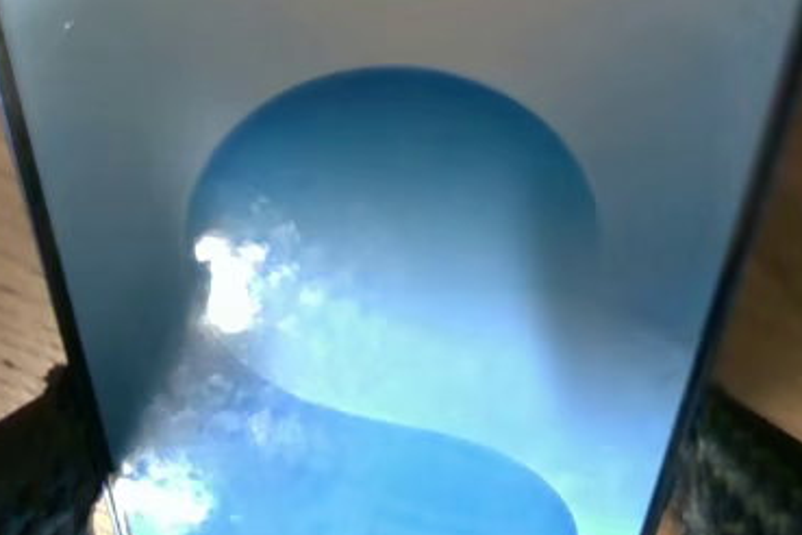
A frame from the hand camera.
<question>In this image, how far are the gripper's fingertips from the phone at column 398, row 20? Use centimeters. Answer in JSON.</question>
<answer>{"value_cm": 5.6}</answer>
